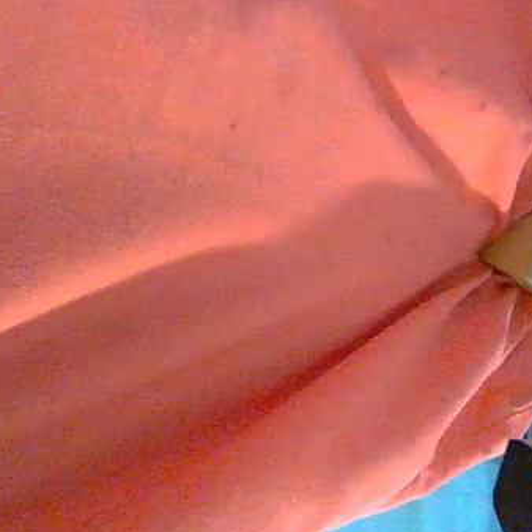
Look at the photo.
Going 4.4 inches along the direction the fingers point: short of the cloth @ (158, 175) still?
No.
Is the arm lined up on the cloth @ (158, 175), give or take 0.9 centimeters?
No.
